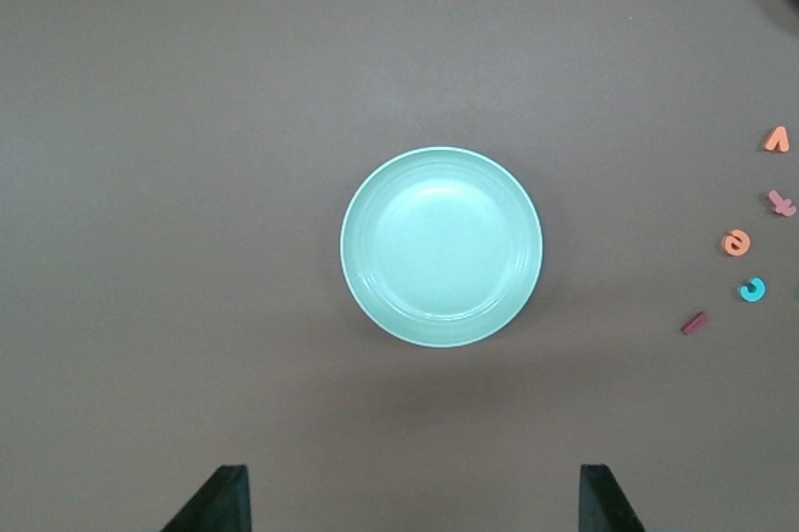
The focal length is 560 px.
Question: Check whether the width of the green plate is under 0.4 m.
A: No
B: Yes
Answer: B

